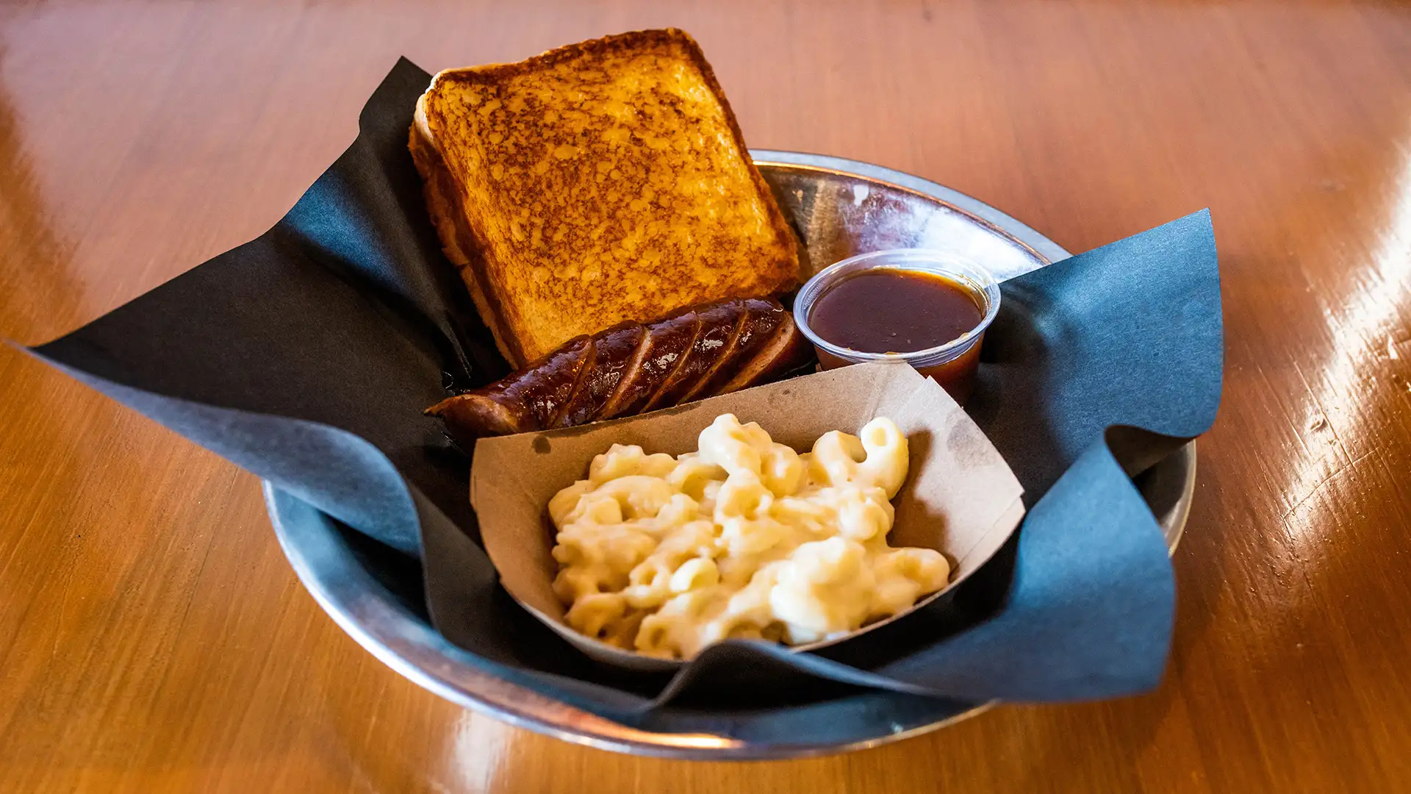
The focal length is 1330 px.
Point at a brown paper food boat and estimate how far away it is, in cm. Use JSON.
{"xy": [796, 417], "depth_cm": 40.1}
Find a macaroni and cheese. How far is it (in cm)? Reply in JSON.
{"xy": [738, 541], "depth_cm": 34.0}
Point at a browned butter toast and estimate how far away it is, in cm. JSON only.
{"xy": [594, 188], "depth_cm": 46.1}
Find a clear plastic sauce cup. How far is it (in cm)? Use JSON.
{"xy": [902, 312], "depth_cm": 43.2}
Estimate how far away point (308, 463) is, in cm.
32.7
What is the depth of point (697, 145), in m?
0.476
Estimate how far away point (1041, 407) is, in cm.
40.6
